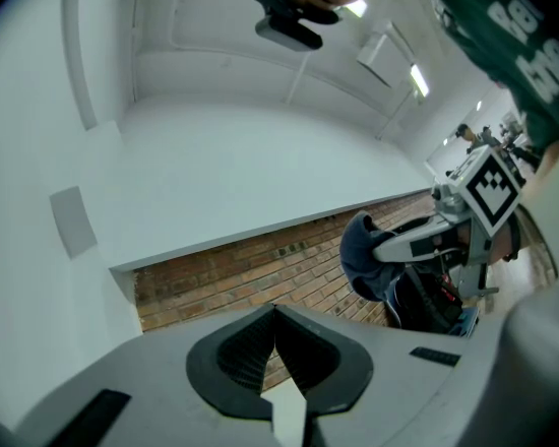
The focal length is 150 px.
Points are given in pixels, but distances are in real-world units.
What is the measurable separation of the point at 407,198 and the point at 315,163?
1884 millimetres

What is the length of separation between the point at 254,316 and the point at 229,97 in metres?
2.09

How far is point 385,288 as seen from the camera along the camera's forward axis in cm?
18.2

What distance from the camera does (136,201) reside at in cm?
52.2

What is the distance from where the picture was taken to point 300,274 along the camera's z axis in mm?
785

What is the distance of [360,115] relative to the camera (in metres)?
2.39

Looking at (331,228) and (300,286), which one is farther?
(331,228)

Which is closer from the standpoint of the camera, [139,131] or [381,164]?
[139,131]

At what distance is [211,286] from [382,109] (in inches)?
153.69

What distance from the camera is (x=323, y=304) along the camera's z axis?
73.7 cm

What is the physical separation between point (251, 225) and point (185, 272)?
37.0cm

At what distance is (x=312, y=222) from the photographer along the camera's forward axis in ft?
3.33

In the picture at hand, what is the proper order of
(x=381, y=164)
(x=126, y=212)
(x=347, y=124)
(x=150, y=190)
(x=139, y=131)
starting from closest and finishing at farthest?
(x=126, y=212), (x=150, y=190), (x=139, y=131), (x=381, y=164), (x=347, y=124)

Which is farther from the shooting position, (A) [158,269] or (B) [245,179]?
(B) [245,179]

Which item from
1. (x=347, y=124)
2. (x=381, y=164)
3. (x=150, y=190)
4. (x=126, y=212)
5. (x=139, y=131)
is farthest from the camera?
(x=347, y=124)

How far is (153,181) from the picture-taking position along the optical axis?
60.2 centimetres

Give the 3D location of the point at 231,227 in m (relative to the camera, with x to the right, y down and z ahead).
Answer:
(-0.203, 0.014, 0.625)

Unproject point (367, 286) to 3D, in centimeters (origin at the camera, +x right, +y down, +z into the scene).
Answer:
(12.6, 8.9, 19.4)

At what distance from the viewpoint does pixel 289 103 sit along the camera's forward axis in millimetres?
1815

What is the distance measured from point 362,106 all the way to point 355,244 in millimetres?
3260

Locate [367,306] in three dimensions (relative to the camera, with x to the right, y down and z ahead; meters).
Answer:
(0.557, 0.509, 0.820)

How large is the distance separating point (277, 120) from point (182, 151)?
3.358 ft

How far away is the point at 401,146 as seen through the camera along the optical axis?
3350 millimetres
